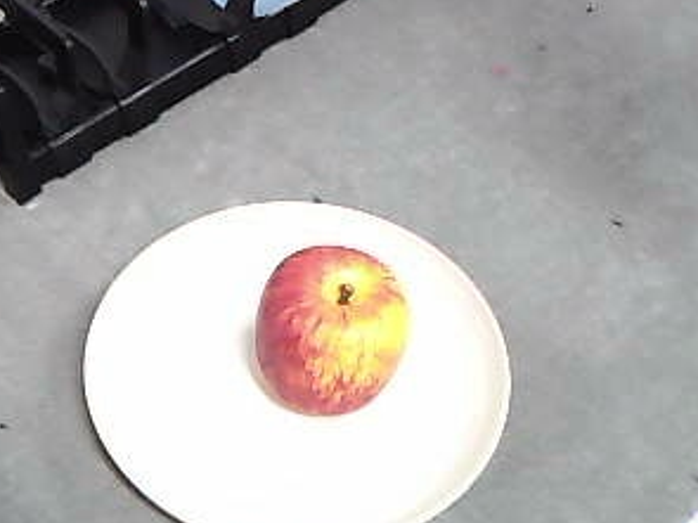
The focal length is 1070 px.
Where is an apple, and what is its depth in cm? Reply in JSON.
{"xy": [334, 320], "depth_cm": 47.6}
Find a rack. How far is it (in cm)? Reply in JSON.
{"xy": [20, 114], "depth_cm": 56.5}
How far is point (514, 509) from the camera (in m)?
0.488
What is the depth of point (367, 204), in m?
0.595
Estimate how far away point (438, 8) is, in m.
0.690
